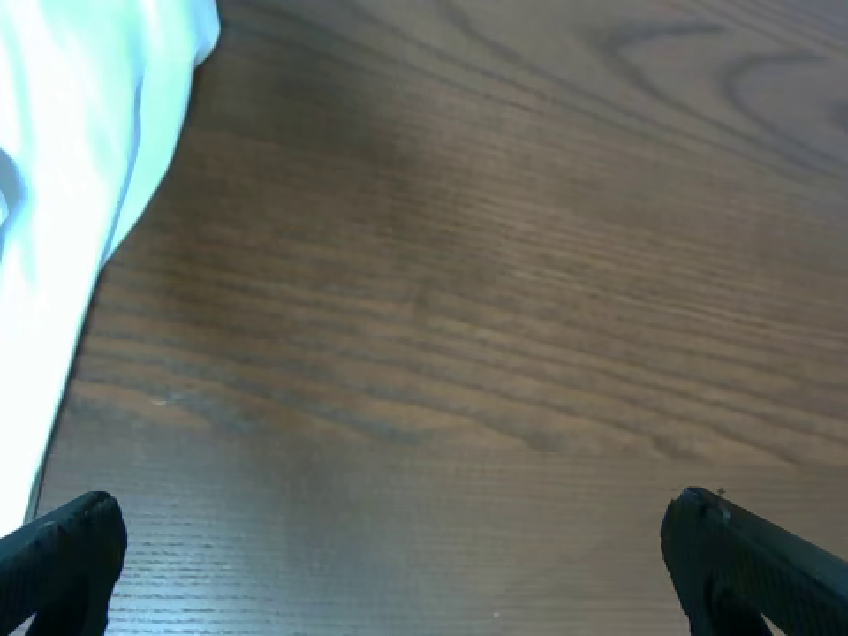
- the cloth at (6, 129) z-depth: 22.2 cm
- lateral and vertical end effector move to the cloth at (6, 129): left by 15.3 cm, up by 4.1 cm
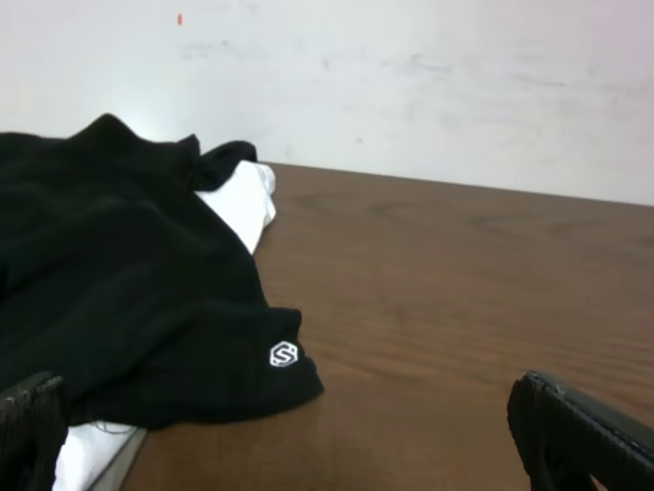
- the black garment at (33, 254) z-depth: 29.5 cm
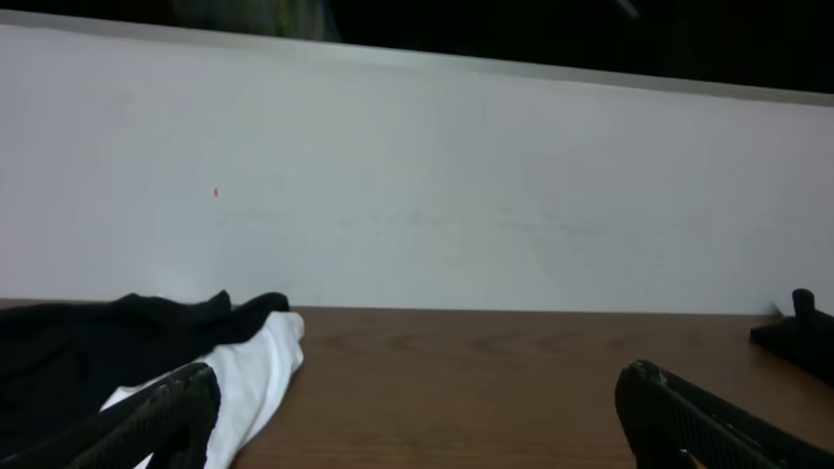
- the dark cloth at (80, 349) z-depth: 38.5 cm
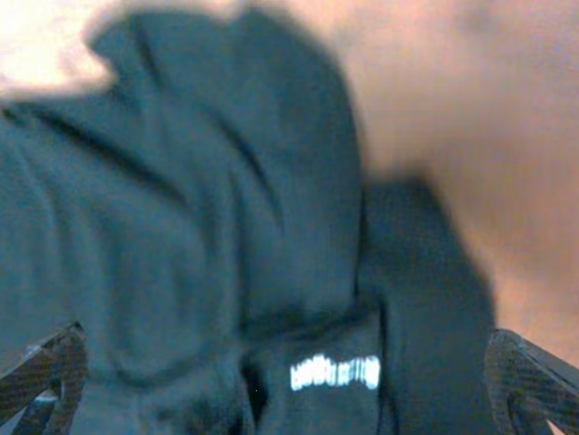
- the dark cloth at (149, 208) z-depth: 30.3 cm
